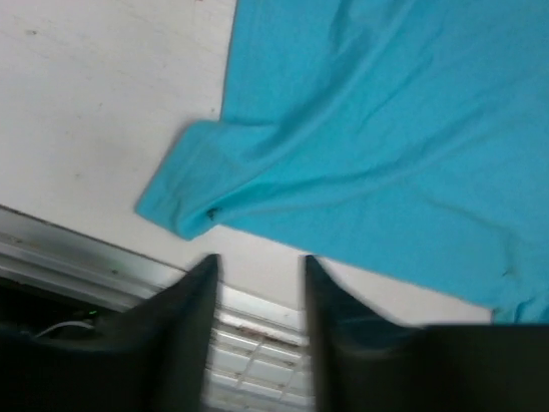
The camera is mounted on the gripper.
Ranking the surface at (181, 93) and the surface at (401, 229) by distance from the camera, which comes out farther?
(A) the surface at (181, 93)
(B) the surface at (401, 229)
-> B
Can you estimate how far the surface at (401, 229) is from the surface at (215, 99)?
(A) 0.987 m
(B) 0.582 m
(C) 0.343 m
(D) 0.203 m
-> D
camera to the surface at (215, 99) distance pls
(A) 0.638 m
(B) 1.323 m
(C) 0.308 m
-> C
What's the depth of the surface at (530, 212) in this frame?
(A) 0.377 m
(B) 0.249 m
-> A
